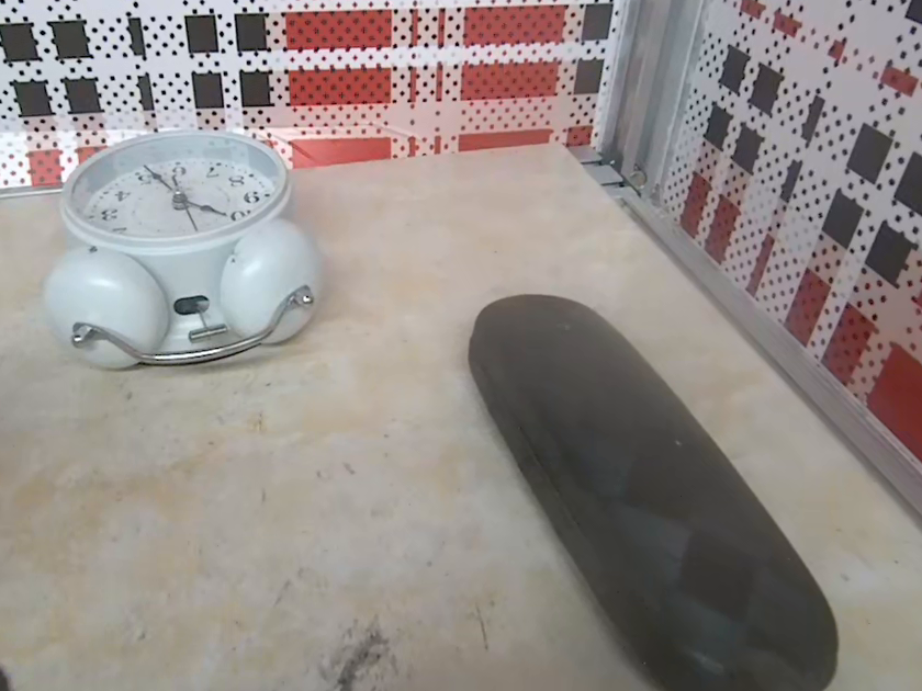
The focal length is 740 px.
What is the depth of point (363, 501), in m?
0.270
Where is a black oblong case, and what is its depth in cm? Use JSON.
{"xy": [644, 493], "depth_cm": 23.1}
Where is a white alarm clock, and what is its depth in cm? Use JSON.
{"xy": [179, 250], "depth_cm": 30.2}
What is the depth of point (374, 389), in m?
0.317
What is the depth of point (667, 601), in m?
0.207
